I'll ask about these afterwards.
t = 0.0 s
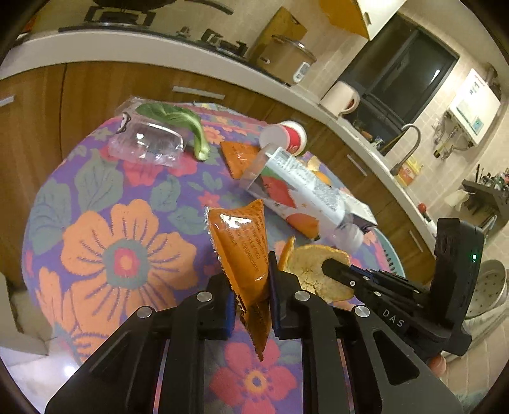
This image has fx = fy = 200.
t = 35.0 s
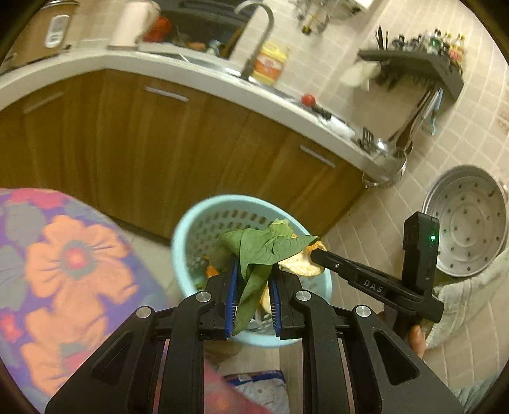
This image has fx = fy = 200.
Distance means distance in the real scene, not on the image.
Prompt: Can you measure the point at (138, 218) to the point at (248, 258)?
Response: They're about 34.1 in apart.

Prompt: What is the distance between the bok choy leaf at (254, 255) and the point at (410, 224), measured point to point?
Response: Close to 8.4 in.

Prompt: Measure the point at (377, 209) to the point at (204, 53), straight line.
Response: Best guess: 44.4 in.

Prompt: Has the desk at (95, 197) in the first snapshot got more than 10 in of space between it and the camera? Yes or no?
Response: no

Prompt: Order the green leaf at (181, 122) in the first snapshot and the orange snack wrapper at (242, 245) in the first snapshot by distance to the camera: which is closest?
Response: The orange snack wrapper sits closer.

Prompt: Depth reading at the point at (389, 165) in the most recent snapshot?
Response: 20.6 in.

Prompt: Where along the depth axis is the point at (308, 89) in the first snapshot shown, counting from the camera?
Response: Approximately 47.3 in.

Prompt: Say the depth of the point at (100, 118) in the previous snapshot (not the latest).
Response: Looks like 10.0 in.

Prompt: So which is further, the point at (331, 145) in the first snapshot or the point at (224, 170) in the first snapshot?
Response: The point at (331, 145) in the first snapshot is more distant.

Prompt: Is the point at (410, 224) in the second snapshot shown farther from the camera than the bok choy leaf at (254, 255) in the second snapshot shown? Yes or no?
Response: yes

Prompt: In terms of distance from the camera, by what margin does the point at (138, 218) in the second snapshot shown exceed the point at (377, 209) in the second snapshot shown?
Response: My estimate is 7.5 in.

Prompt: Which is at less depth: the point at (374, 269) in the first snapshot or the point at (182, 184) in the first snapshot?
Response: The point at (182, 184) in the first snapshot is closest.

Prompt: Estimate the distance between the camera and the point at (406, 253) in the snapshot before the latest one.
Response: It's roughly 30.3 in from the lens.

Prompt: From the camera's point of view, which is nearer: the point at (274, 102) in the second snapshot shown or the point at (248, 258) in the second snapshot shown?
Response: It looks like the point at (248, 258) in the second snapshot shown is nearer.

